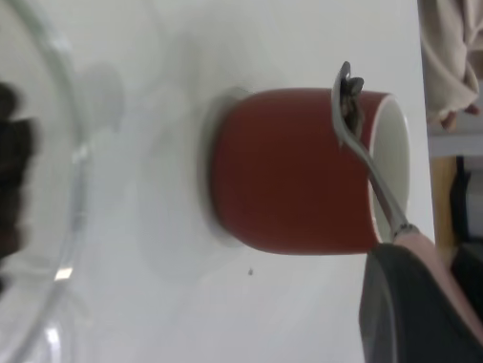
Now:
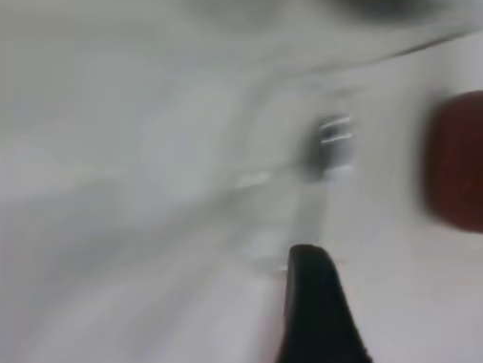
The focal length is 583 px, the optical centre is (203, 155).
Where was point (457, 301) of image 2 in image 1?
[305, 280]
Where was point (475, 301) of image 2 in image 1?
[329, 261]
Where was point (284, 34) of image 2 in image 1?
out of view
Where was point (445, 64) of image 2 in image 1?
[245, 48]
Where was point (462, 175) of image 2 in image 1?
[263, 218]
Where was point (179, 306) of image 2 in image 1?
out of view
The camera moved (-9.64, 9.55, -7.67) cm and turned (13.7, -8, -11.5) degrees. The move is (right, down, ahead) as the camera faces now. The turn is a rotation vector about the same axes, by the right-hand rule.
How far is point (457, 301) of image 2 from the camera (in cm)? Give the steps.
Match in image 1: (305, 280)
Lens distortion: small
Corrected for the turn = (305, 280) rotated by (-13.7, 8, 11.5) degrees = (359, 473)
Shift in y = 473 - 301 = 172 px
Pixels from centre = 473 - 155 = 318 px
Depth = (focal length × move down - pixels from centre × move ahead) / shift = (583 × 9.55 - 318 × (-7.67)) / 172 = (5567.65 - (-2439.06)) / 172 = 8006.71 / 172 = 46.6 cm
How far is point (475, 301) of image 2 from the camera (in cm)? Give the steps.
Match in image 1: (329, 261)
Lens distortion: small
Corrected for the turn = (329, 261) rotated by (-13.7, 8, 11.5) degrees = (390, 458)
Shift in y = 458 - 301 = 157 px
Pixels from centre = 458 - 155 = 303 px
Depth = (focal length × move down - pixels from centre × move ahead) / shift = (583 × 9.55 - 303 × (-7.67)) / 157 = (5567.65 - (-2324.01)) / 157 = 7891.66 / 157 = 50.3 cm
